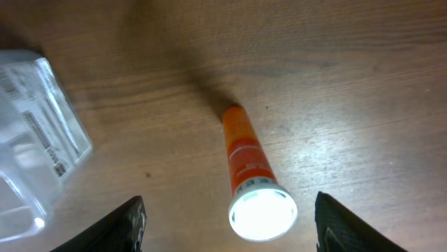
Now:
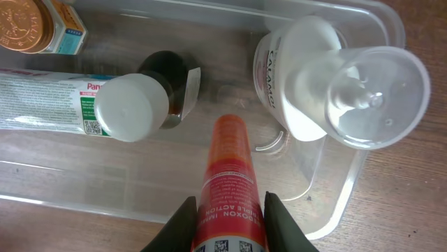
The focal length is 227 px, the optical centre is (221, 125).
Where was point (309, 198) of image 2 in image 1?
[147, 176]
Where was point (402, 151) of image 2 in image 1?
[195, 106]
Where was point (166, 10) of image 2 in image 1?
out of view
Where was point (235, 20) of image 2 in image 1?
out of view
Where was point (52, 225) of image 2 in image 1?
out of view
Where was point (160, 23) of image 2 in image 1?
out of view
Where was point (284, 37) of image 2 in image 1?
out of view
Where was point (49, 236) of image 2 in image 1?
out of view
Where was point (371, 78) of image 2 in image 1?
out of view
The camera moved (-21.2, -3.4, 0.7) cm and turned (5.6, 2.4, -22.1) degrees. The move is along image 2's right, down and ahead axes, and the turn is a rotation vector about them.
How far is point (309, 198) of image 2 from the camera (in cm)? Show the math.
Match in image 1: (147, 176)
Lens distortion: small
With the camera's turn undone = (147, 176) rotated by (-5.6, -2.4, 22.1) degrees = (116, 165)
Parallax in x = 116 - 309 = -193 px
Pixels from centre = 116 - 221 = -105 px
Depth = (focal length * move right - pixels from centre * move ahead) / parallax = (227 * (-21.2) - (-105) * 0.7) / (-193) = (-4812.4 - (-73.5)) / (-193) = -4738.9 / (-193) = 24.6 cm
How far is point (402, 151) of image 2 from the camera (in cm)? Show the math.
Match in image 1: (195, 106)
Lens distortion: small
With the camera's turn undone = (195, 106) rotated by (-5.6, -2.4, 22.1) degrees = (191, 117)
Parallax in x = 191 - 402 = -211 px
Pixels from centre = 191 - 221 = -30 px
Depth = (focal length * move right - pixels from centre * move ahead) / parallax = (227 * (-21.2) - (-30) * 0.7) / (-211) = (-4812.4 - (-21)) / (-211) = -4791.4 / (-211) = 22.7 cm
